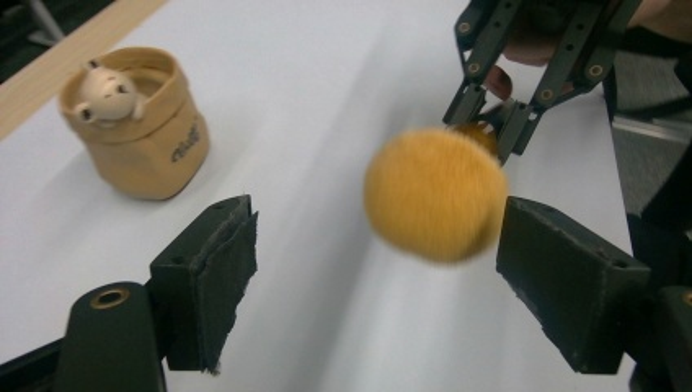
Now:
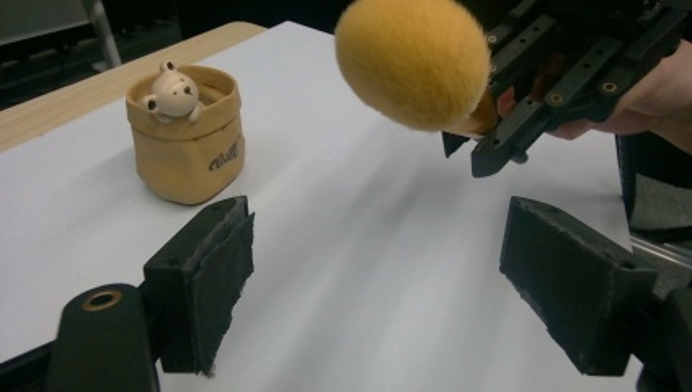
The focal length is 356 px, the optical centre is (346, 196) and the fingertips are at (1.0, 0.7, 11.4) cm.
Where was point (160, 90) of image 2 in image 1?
[91, 95]
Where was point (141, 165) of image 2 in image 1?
[102, 169]
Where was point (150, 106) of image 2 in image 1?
[86, 117]
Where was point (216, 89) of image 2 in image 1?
[157, 69]
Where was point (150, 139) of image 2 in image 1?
[100, 145]
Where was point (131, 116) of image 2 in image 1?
[72, 125]
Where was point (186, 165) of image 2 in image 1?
[147, 163]
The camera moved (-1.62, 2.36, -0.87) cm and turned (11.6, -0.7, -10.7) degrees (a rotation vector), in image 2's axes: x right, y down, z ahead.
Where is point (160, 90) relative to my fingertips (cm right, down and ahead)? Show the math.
Match in image 1: (91, 95)
Lens distortion: small
With the camera's turn undone = (91, 95) rotated by (-11.6, 0.7, 10.7) degrees = (125, 128)
Parallax in y = 128 - 90 = 38 px
Pixels from centre = 128 - 196 = -68 px
Depth = (focal length × move down - pixels from centre × move ahead) / parallax = (356 × 2.36 - (-68) × (-0.87)) / 38 = (840.16 - 59.16) / 38 = 781 / 38 = 20.6 cm
Right of the camera = (x - centre x) × depth / focal length = (160 - 346) × 20.6 / 356 = -10.8 cm
Down from the camera = (y - centre y) × depth / focal length = (90 - 196) × 20.6 / 356 = -6.1 cm
From the fingertips = (right, down, depth) - fingertips = (-10.8, -6.1, 20.6) - (1.0, 0.7, 11.4) = (-11.8, -6.8, 9.2) cm
Would the fingertips close on that exact spot? no
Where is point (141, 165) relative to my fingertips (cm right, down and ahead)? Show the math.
Match in image 1: (102, 169)
Lens distortion: small
With the camera's turn undone = (102, 169) rotated by (-11.6, 0.7, 10.7) degrees = (113, 197)
Parallax in y = 197 - 165 = 32 px
Pixels from centre = 197 - 196 = 1 px
Depth = (focal length × move down - pixels from centre × move ahead) / parallax = (356 × 2.36 - 1 × (-0.87)) / 32 = (840.16 - (-0.87)) / 32 = 841.03 / 32 = 26.3 cm
Right of the camera ≈ -15.3 cm
Down from the camera ≈ -2.3 cm
From the fingertips = (right, down, depth) - fingertips = (-15.3, -2.3, 26.3) - (1.0, 0.7, 11.4) = (-16.3, -3.0, 14.9) cm
Would the fingertips close on that exact spot? no
